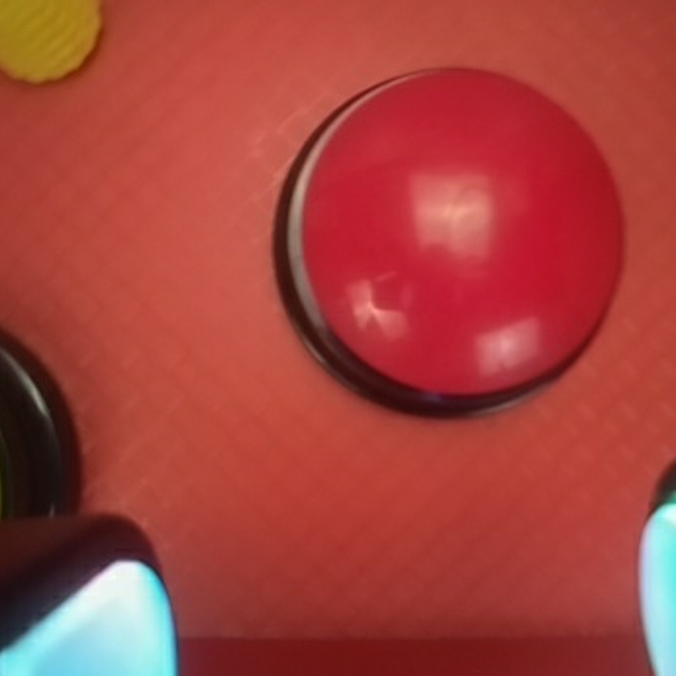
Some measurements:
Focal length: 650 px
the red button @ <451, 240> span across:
8.1 cm
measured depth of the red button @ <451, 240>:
14.0 cm
